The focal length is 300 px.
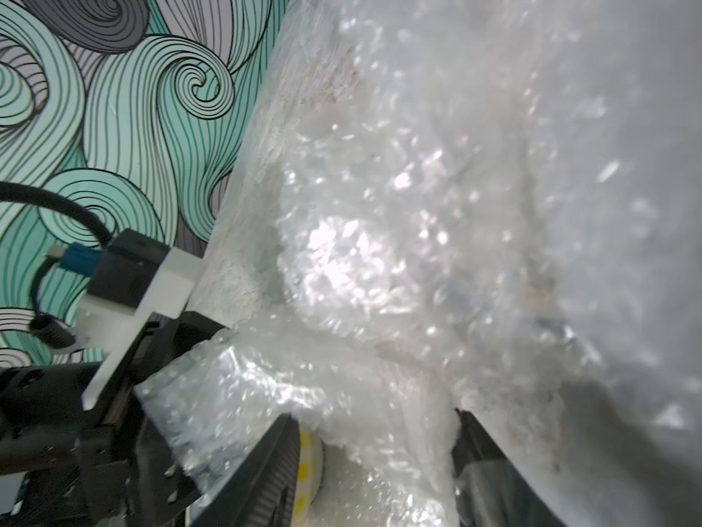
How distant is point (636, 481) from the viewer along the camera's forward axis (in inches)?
3.33

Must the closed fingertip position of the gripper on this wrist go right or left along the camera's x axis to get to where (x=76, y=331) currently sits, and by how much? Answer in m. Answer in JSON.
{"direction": "left", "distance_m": 0.164}

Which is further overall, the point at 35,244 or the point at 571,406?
the point at 35,244

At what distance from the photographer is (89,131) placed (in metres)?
0.524

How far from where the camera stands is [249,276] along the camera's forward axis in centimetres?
36.3

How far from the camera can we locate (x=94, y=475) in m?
0.168

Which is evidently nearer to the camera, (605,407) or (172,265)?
(605,407)

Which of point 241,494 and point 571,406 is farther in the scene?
point 571,406

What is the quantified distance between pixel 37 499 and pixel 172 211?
17.24 inches

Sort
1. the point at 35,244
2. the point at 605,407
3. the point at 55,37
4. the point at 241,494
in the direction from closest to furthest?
the point at 241,494, the point at 605,407, the point at 55,37, the point at 35,244

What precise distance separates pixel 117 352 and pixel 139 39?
0.576m

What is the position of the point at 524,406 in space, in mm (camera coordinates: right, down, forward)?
(67, 51, 111)

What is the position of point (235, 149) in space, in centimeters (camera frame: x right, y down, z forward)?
(-24.4, -22.6, 64.1)

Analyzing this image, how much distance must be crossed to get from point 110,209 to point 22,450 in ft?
1.652

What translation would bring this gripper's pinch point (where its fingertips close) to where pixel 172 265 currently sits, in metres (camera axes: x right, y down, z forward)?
(-0.115, -0.049, 0.091)

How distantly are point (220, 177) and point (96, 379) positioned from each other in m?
0.537

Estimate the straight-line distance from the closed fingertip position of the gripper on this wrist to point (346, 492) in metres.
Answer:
0.105

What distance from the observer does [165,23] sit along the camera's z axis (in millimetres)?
534

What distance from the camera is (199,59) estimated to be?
0.571 m

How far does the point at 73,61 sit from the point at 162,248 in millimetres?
534

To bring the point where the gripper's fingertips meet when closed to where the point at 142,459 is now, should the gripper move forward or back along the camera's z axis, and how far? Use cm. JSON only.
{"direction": "forward", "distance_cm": 7.2}

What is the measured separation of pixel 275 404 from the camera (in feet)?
0.379

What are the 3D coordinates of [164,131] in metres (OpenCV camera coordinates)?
(-0.352, -0.233, 0.574)

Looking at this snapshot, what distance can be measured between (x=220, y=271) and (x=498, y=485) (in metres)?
0.463

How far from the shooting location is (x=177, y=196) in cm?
61.4

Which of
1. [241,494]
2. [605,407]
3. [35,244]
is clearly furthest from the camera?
[35,244]

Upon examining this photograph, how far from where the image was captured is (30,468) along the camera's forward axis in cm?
18.4
